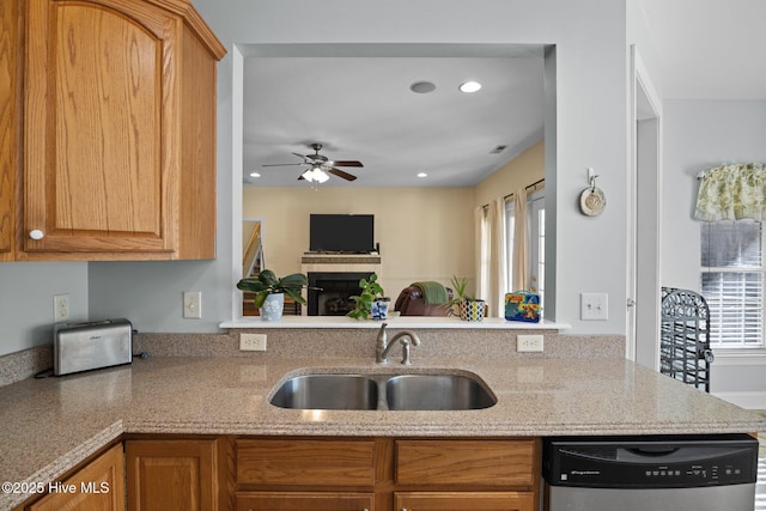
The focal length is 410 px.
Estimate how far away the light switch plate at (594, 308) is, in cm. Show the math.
Opposite edges: (580, 306), (608, 306)
Actual span: about 12.2 cm
Apparent span = 608 - 580 = 28 px
Depth = focal length * actual span / apparent span = 410 * 12.2 / 28 = 178.6 cm
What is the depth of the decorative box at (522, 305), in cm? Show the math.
Opposite edges: (504, 307), (541, 307)
Actual span: about 16.3 cm
Apparent span = 541 - 504 = 37 px
Depth = focal length * actual span / apparent span = 410 * 16.3 / 37 = 180.6 cm
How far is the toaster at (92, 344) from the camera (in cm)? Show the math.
Opposite edges: (53, 349), (133, 342)
Actual span: about 30.4 cm
Apparent span = sqrt((133 - 53)^2 + (349 - 342)^2) = 80 px
Depth = focal length * actual span / apparent span = 410 * 30.4 / 80 = 155.8 cm
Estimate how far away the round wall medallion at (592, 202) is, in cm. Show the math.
Opposite edges: (592, 187), (592, 217)
Actual span: about 12.6 cm
Apparent span = 217 - 187 = 30 px
Depth = focal length * actual span / apparent span = 410 * 12.6 / 30 = 172.2 cm
